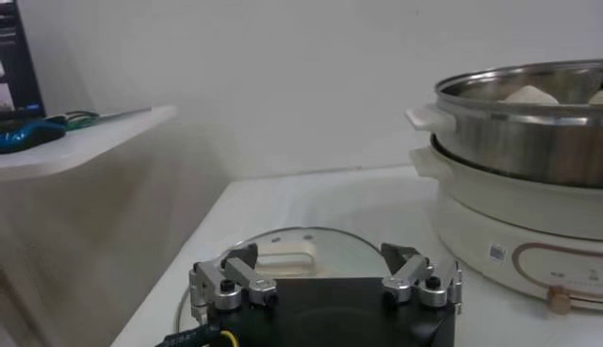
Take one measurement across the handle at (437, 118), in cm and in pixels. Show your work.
Actual size ≈ 5.6 cm
Opposite edges: (408, 118), (455, 118)
Size in the image = 455 − 408 = 47 px
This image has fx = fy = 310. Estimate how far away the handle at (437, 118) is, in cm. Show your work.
Distance from the camera = focal length × actual size ÷ size in the image = 310 × 5.6 ÷ 47 = 36.9 cm
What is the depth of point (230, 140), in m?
0.755
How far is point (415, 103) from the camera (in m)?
0.676
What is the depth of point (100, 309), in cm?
102.9
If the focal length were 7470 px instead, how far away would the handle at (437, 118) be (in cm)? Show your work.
Distance from the camera = focal length × actual size ÷ size in the image = 7470 × 5.6 ÷ 47 = 890.0 cm
